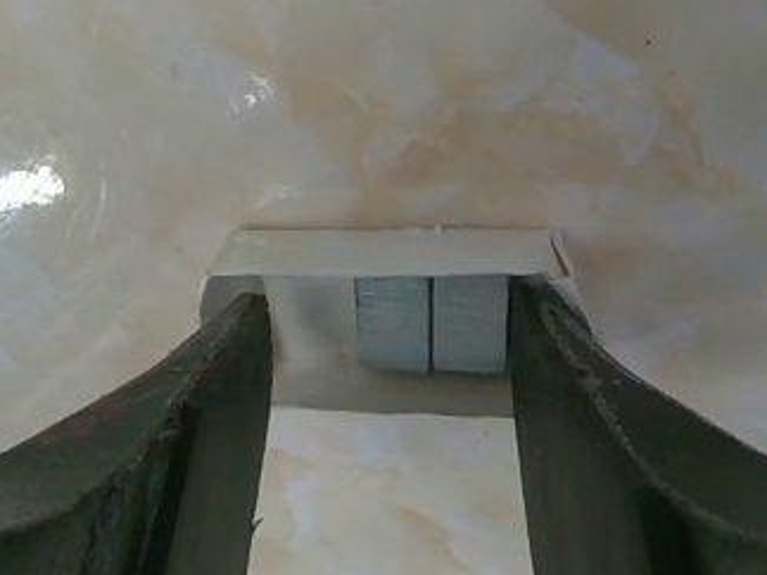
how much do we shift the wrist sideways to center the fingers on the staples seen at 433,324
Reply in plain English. My estimate is 7 millimeters to the right.
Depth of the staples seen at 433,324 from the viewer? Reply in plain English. Maybe 148 millimeters.
